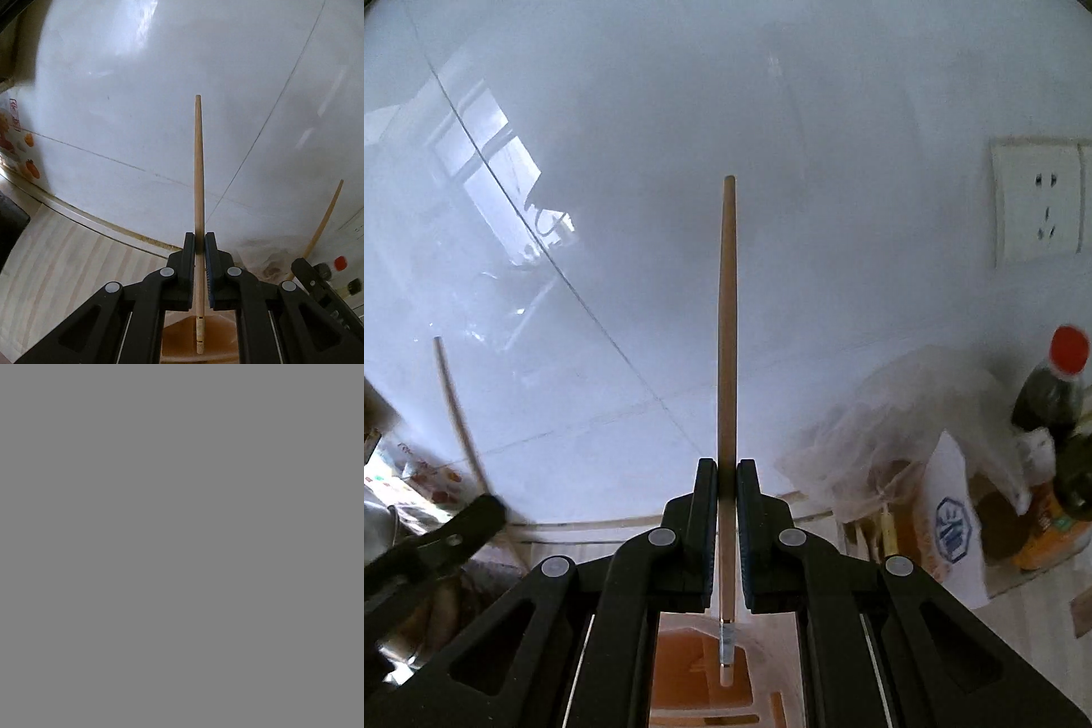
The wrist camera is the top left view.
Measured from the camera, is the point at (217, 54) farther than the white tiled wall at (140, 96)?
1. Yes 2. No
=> 2. No
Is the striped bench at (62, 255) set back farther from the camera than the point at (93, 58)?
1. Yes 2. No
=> 1. Yes
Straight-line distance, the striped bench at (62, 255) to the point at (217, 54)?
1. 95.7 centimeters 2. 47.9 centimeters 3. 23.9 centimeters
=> 2. 47.9 centimeters
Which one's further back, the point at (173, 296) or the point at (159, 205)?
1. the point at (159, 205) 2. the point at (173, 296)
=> 1. the point at (159, 205)
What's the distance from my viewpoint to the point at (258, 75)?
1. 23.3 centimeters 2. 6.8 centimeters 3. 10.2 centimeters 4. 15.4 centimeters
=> 4. 15.4 centimeters
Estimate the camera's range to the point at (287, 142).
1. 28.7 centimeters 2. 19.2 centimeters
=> 2. 19.2 centimeters
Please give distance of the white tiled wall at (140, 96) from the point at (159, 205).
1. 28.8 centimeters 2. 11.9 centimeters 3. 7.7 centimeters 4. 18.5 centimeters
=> 4. 18.5 centimeters
